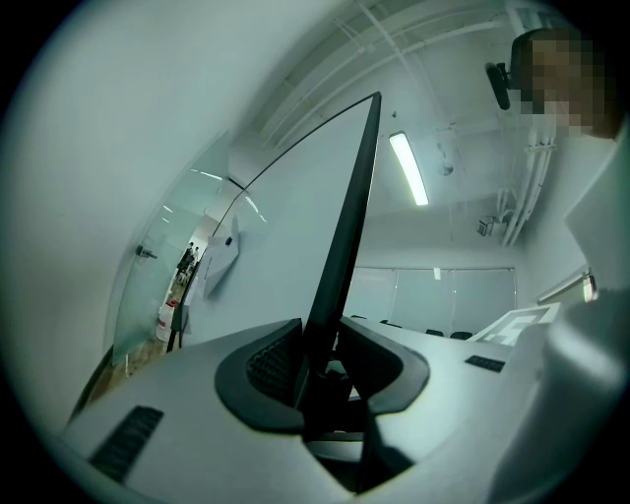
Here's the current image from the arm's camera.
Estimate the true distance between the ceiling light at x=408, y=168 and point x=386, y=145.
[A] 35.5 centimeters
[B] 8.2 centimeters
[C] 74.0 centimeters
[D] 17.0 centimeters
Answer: C
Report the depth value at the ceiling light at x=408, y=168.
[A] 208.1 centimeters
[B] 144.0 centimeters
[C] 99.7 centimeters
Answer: B
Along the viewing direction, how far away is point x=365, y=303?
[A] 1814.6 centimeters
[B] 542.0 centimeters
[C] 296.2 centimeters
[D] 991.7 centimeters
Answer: C
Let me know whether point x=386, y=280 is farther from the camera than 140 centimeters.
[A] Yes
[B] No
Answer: A
